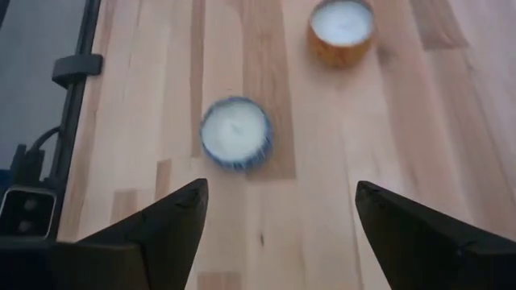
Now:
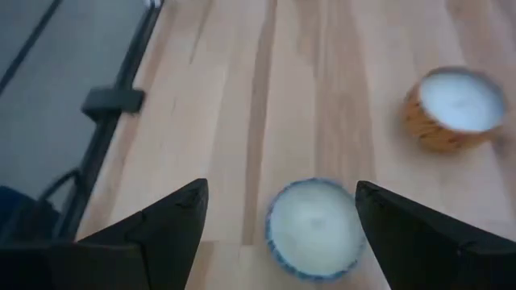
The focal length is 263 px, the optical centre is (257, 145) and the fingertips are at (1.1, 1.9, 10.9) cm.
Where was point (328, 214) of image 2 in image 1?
[246, 122]
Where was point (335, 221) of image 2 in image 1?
[251, 126]
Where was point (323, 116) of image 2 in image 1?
[248, 51]
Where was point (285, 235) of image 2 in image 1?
[215, 139]
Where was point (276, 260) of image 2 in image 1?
[216, 164]
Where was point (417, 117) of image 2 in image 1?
[314, 40]
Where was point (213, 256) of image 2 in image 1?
[172, 170]
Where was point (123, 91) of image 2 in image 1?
[84, 58]
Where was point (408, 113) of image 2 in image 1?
[310, 39]
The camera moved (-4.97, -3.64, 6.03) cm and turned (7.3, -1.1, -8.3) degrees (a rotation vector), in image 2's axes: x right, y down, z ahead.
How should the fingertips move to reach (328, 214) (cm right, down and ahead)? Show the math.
Match in image 1: (246, 122)
Lens distortion: small
With the camera's turn undone = (246, 122) rotated by (-7.3, 1.1, 8.3) degrees = (252, 154)
Disparity in x = 252 - 328 = -76 px
Pixels from centre = 252 - 257 = -5 px
Depth = (focal length * move right - pixels from centre * move ahead) / disparity = (263 * (-4.97) - (-5) * 6.03) / (-76) = (-1307.11 - (-30.15)) / (-76) = -1276.96 / (-76) = 16.8 cm
Right of the camera = (x - centre x) * depth / focal length = (328 - 257) * 16.8 / 263 = 4.5 cm
Down from the camera = (y - centre y) * depth / focal length = (214 - 145) * 16.8 / 263 = 4.4 cm
From the fingertips = (right, down, depth) - fingertips = (4.5, 4.4, 16.8) - (1.1, 1.9, 10.9) = (3.4, 2.5, 5.9) cm
Between the fingers? no
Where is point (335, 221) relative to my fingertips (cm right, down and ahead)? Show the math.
Match in image 1: (251, 126)
Lens distortion: small
With the camera's turn undone = (251, 126) rotated by (-7.3, 1.1, 8.3) degrees = (256, 159)
Disparity in x = 256 - 335 = -79 px
Pixels from centre = 256 - 257 = -1 px
Depth = (focal length * move right - pixels from centre * move ahead) / disparity = (263 * (-4.97) - (-1) * 6.03) / (-79) = (-1307.11 - (-6.03)) / (-79) = -1301.08 / (-79) = 16.5 cm
Right of the camera = (x - centre x) * depth / focal length = (335 - 257) * 16.5 / 263 = 4.9 cm
Down from the camera = (y - centre y) * depth / focal length = (221 - 145) * 16.5 / 263 = 4.8 cm
From the fingertips = (right, down, depth) - fingertips = (4.9, 4.8, 16.5) - (1.1, 1.9, 10.9) = (3.8, 2.9, 5.6) cm
Between the fingers? no
